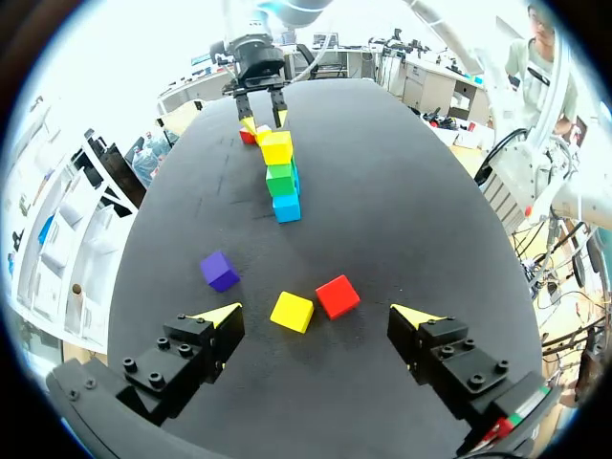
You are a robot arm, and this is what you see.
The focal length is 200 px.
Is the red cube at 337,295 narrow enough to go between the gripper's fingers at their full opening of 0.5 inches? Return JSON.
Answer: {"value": false}
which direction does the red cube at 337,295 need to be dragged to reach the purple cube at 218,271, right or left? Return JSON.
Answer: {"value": "left"}
